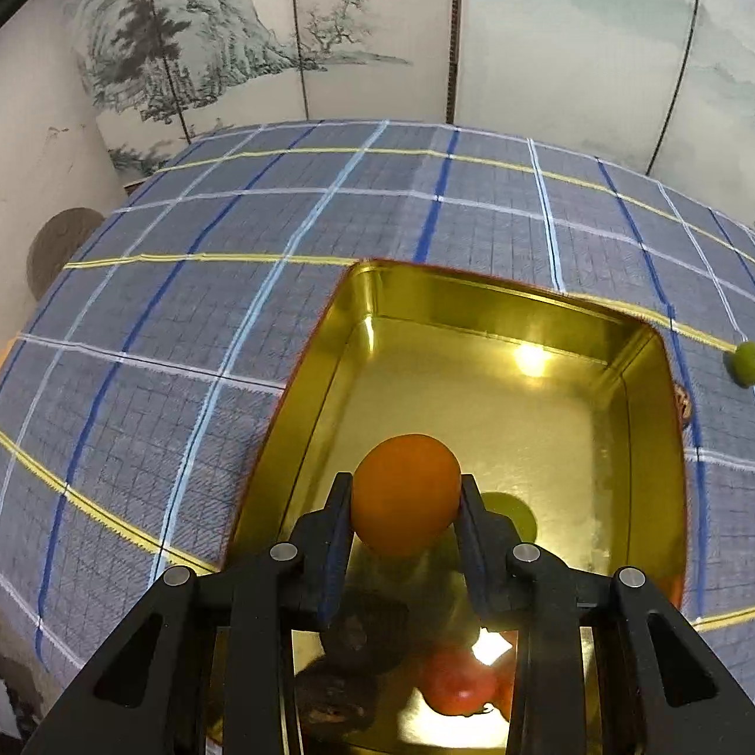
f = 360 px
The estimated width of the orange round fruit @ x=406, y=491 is 3.3 cm.
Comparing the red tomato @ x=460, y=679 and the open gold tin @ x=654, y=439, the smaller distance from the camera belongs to the red tomato.
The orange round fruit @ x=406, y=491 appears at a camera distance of 10.2 cm.
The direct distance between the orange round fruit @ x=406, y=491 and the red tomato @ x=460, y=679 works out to 8.5 cm.
